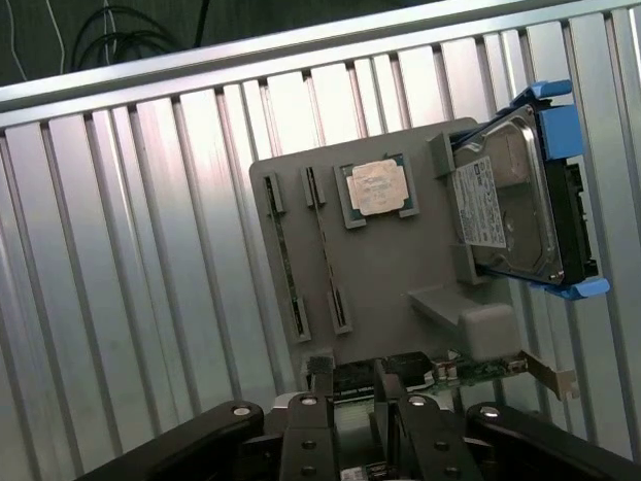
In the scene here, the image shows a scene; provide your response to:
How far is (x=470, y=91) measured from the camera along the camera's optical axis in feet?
1.204

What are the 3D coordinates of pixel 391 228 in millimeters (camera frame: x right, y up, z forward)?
(63, 11, 360)

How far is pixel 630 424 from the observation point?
1.236 feet

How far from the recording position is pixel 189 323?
14.50 inches

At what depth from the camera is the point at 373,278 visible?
0.361 m

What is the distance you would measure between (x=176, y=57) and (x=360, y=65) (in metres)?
0.164

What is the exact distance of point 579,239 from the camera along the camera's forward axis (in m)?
0.215

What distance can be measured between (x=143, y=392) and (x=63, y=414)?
3.02 inches

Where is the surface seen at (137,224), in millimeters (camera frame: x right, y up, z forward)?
(-165, 15, 367)

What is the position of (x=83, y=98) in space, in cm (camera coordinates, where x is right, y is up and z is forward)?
(-21.3, 12.8, 36.5)

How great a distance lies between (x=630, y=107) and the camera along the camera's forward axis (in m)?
0.370

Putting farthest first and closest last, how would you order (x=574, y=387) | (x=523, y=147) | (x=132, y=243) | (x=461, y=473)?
(x=132, y=243) → (x=574, y=387) → (x=523, y=147) → (x=461, y=473)

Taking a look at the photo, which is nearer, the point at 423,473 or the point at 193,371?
the point at 423,473

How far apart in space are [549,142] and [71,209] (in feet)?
1.244

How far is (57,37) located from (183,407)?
4.372 feet

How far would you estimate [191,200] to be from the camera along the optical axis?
1.203 ft

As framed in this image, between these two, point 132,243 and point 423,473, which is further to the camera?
point 132,243

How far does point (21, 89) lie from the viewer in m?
0.363

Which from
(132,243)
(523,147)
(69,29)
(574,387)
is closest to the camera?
(523,147)

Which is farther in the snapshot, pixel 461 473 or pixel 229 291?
pixel 229 291

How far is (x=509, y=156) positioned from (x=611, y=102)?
219mm

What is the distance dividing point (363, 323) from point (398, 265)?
61 millimetres

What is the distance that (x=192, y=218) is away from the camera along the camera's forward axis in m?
0.367
